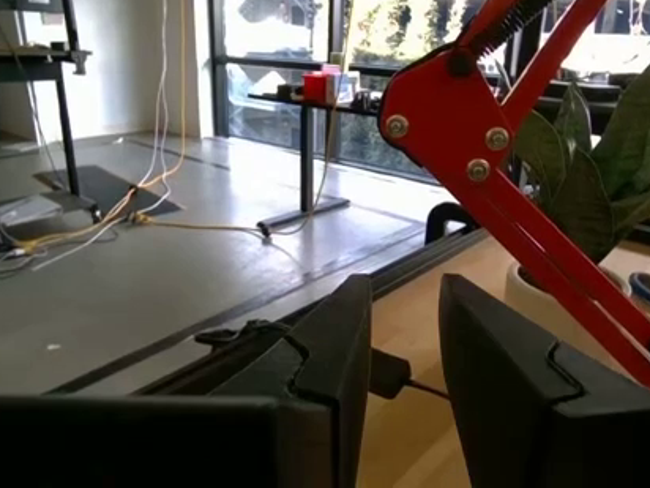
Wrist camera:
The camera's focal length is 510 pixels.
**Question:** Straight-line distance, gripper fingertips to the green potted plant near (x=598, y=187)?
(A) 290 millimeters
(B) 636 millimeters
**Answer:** (A) 290 millimeters

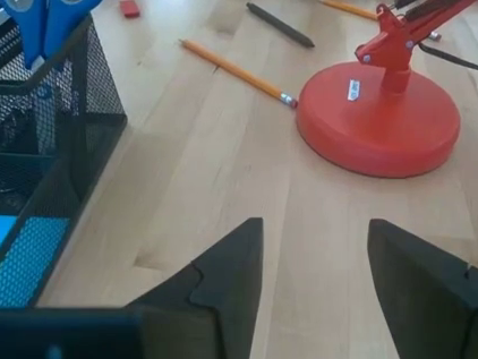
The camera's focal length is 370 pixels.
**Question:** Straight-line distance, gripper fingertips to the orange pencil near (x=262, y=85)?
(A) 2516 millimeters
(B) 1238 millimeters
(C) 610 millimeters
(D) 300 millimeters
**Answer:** (D) 300 millimeters

